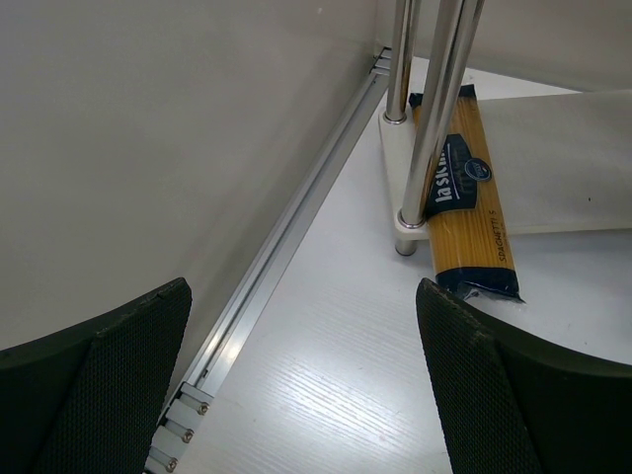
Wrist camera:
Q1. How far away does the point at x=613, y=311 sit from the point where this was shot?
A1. It's 41.8 centimetres away.

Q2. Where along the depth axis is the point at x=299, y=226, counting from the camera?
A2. I'd estimate 51.1 centimetres.

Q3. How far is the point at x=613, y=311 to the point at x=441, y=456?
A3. approx 24.8 centimetres

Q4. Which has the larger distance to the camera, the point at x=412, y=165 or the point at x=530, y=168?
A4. the point at x=530, y=168

